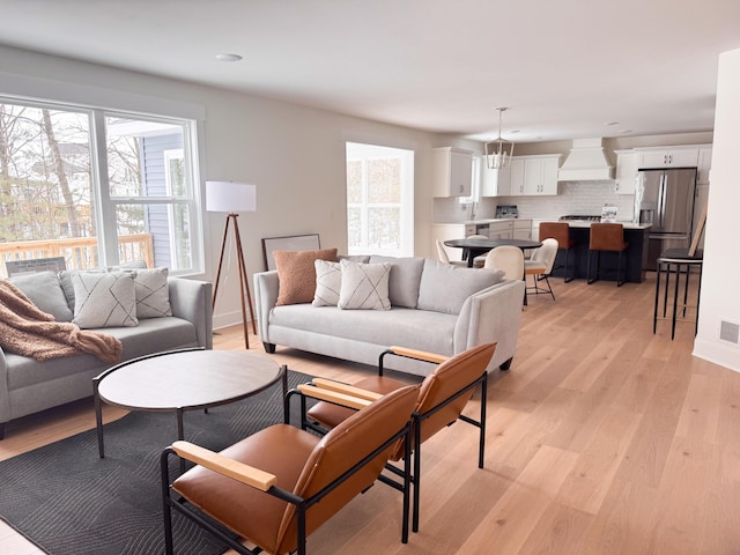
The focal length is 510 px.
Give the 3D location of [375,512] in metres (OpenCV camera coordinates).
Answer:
(0.02, 0.99, 2.17)

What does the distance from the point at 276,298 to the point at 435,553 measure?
9.22 ft

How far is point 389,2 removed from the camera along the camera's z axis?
2.83 meters

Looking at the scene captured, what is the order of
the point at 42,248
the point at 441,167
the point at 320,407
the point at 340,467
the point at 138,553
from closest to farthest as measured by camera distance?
the point at 340,467 → the point at 138,553 → the point at 320,407 → the point at 42,248 → the point at 441,167

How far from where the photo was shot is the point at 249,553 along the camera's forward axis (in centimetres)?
146

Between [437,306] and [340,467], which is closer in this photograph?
[340,467]

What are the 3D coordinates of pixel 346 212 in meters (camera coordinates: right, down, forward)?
(-0.31, -0.86, 6.77)

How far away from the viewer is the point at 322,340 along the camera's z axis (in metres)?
3.99

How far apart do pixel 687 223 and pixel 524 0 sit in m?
7.03

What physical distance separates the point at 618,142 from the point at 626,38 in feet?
21.8

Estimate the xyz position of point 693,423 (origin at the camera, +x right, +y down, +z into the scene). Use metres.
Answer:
(1.89, 0.85, 3.00)

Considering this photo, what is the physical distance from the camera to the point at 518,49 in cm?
374

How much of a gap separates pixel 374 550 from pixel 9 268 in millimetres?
3341

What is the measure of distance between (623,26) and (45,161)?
168 inches

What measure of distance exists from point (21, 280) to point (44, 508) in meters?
1.79

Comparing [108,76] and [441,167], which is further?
[441,167]

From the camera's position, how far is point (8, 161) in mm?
3797

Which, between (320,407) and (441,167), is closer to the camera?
(320,407)

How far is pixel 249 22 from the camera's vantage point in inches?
123

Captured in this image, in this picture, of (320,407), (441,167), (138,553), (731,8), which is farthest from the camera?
(441,167)

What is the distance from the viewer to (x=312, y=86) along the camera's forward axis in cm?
491

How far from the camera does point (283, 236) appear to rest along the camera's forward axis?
5.84 metres

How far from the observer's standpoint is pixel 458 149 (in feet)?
28.2
